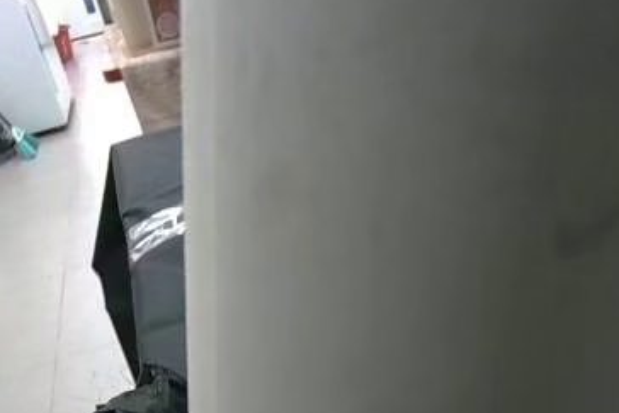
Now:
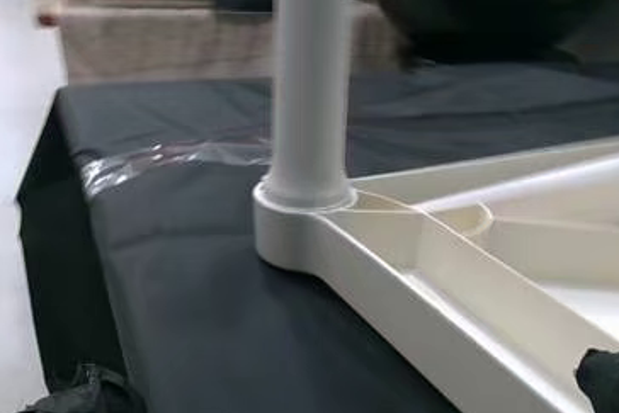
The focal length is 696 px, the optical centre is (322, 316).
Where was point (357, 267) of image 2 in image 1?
hidden
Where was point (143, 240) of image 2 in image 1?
[176, 312]
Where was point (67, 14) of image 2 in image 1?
[130, 65]
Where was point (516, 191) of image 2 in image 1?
hidden
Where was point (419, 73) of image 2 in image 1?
hidden
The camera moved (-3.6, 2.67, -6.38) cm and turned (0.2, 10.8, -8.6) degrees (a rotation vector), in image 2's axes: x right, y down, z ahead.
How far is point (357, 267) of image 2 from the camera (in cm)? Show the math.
In image 1: hidden, so can't triangulate
Depth by eye ≈ 33.9 cm
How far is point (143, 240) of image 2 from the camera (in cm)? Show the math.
In image 1: (176, 312)
Lens distortion: small
Corrected for the turn = (176, 312) rotated by (-0.2, -10.8, 8.6) degrees = (34, 281)
Parallax in x = 34 - 143 = -109 px
Pixels from centre = 34 - 322 = -288 px
Depth = (focal length * move right - pixels from centre * move ahead) / parallax = (696 * (-3.6) - (-288) * (-6.38)) / (-109) = (-2505.6 - 1837.44) / (-109) = -4343.04 / (-109) = 39.8 cm
